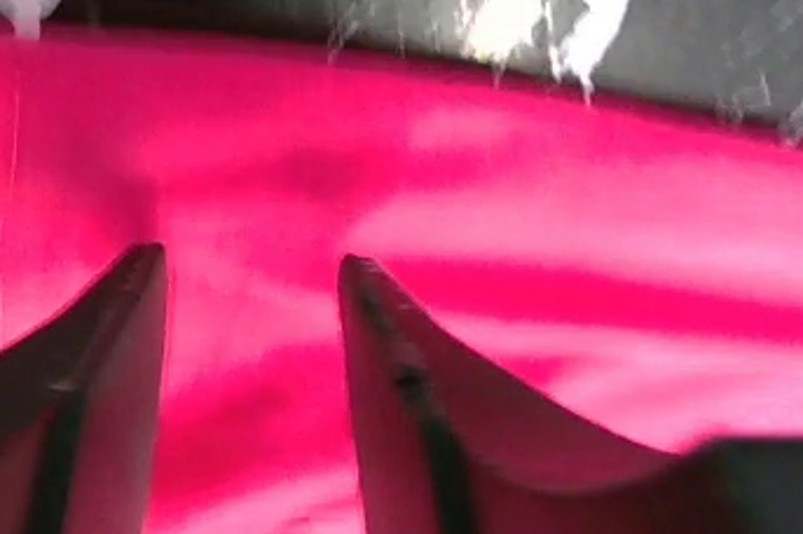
**How far away is the crimson cloth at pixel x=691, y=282 from the hand's fingertips?
1: 9 cm
2: 19 cm**
1: 9 cm

